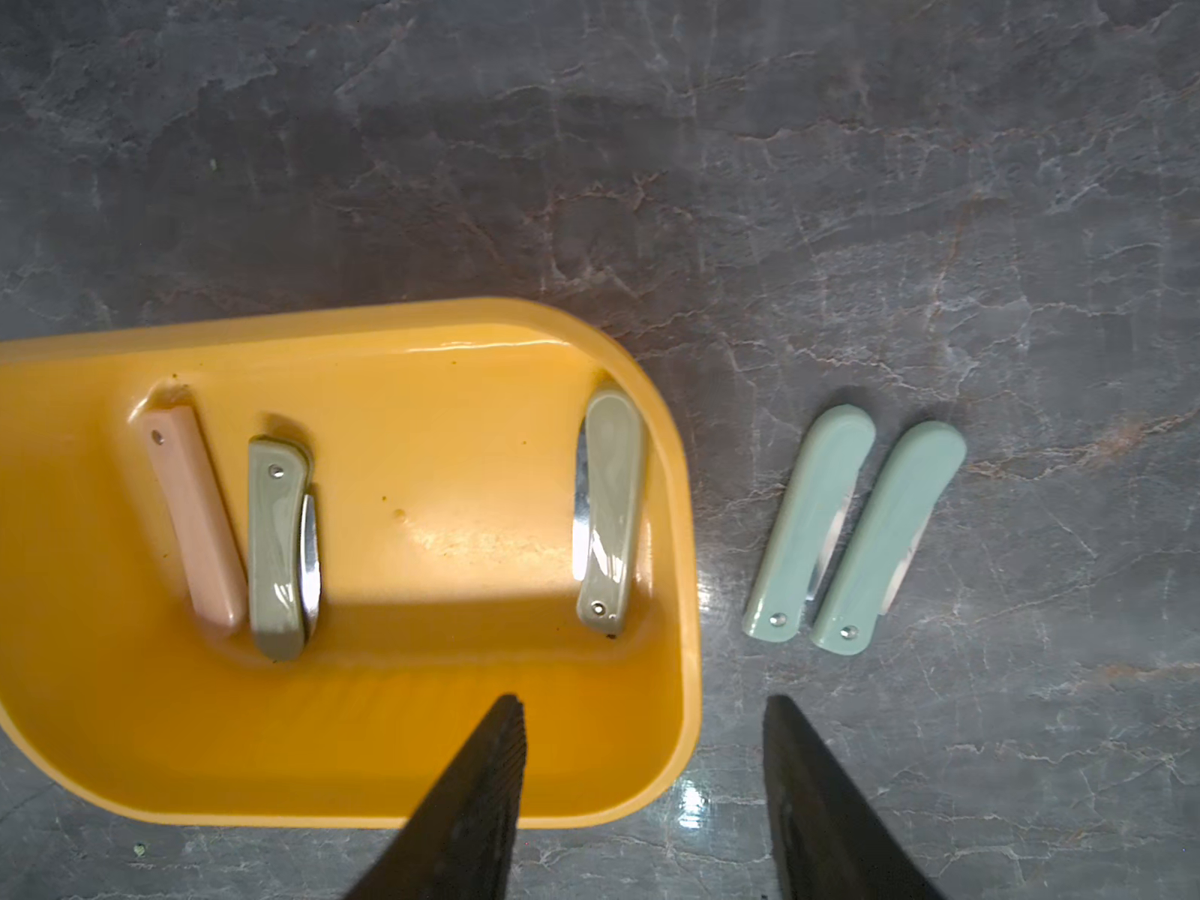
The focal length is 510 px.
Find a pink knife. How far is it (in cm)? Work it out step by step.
Location: (194, 517)
Edges: (163, 408), (232, 631)
Span in the image = sqrt((232 - 163)^2 + (631 - 408)^2) = 233 px
True span: about 9.5 cm
Depth = focal length * true span / span in the image = 510 * 9.5 / 233 = 20.8 cm
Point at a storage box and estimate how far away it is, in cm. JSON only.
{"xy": [451, 483], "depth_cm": 20.8}
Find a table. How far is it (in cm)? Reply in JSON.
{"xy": [997, 233], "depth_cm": 17.1}
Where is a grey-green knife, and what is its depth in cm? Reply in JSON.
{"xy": [280, 546], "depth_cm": 21.3}
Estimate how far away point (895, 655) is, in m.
0.22
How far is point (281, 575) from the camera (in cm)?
21.6
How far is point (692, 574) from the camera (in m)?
0.14
